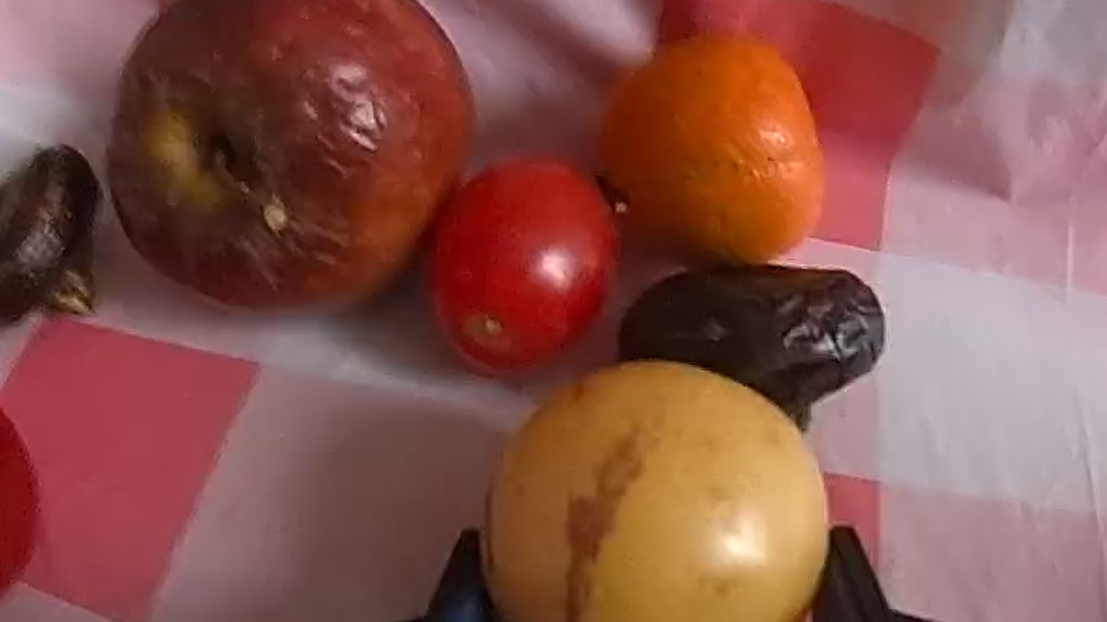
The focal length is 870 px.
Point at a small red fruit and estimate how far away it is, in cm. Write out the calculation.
Position in the image: (528, 236)
Edges: (523, 160), (523, 366)
Size in pixels = 366 - 160 = 206 px
True size ≈ 3.5 cm
Distance = focal length · true size / size in pixels = 870 · 3.5 / 206 = 14.8 cm
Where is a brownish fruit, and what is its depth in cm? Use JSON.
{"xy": [293, 109], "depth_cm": 11.9}
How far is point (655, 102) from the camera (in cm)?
14.5
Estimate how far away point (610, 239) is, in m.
0.146
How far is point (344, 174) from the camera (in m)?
0.125
